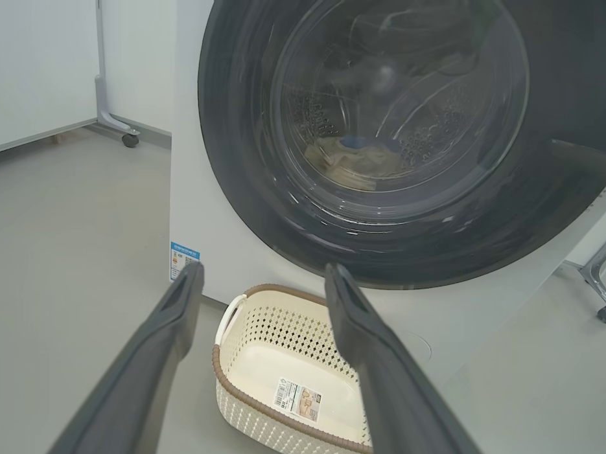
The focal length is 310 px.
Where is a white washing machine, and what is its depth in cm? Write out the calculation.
Pixel: (374, 111)
Endpoints: (171, 192), (601, 192)
Size in pixels = 601 - 171 = 430 px
Physical size ~ 57.5 cm
Depth = focal length * physical size / size in pixels = 310 * 57.5 / 430 = 41.5 cm
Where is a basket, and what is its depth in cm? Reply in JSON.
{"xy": [290, 403], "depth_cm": 55.0}
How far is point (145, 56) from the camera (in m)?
1.175
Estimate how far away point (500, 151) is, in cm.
37.3
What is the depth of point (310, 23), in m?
0.376
